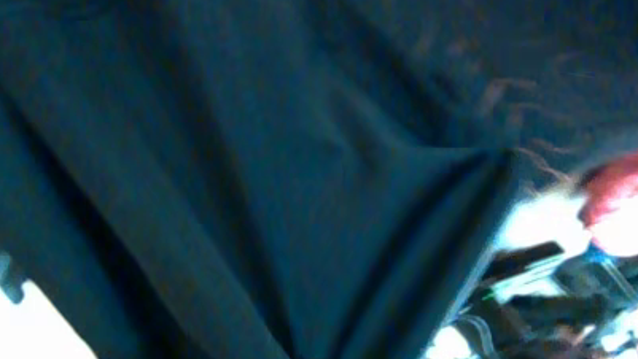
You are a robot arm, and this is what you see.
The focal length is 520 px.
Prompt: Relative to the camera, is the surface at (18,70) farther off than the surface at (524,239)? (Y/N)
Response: N.

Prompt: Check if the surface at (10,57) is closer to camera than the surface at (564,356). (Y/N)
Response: Y.

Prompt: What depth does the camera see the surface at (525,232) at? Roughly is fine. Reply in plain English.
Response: It's roughly 61 cm from the lens.

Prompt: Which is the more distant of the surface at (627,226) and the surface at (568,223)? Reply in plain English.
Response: The surface at (568,223).

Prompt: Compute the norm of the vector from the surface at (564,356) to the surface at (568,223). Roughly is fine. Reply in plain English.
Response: Close to 21 cm.

